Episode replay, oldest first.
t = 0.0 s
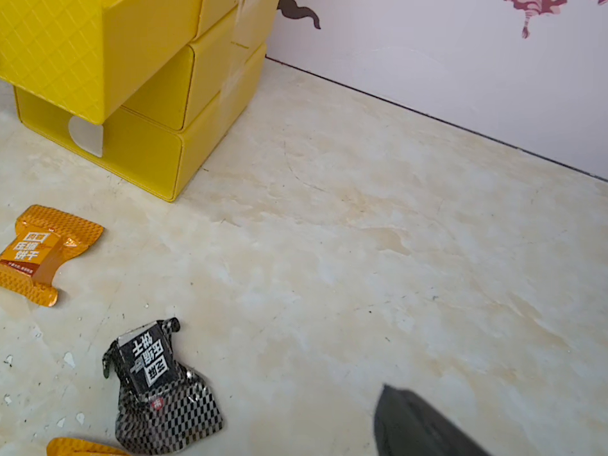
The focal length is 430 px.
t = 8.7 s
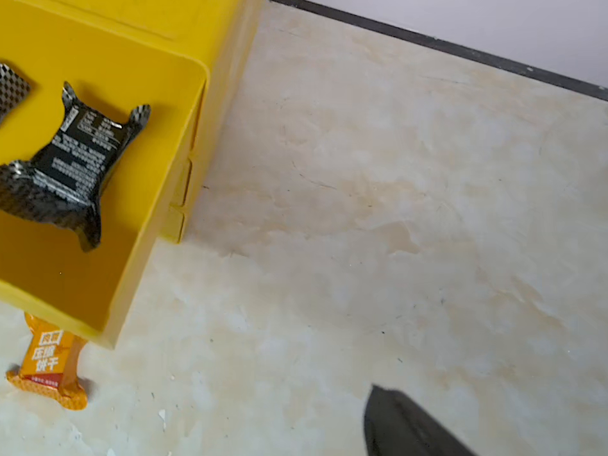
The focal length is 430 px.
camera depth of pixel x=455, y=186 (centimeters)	48.6
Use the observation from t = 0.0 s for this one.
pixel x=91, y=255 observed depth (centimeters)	32.1
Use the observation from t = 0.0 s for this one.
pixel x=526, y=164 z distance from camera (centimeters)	60.6
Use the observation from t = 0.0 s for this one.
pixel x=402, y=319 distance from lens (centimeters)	39.1
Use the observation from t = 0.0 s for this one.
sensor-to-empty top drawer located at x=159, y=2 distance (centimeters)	20.2
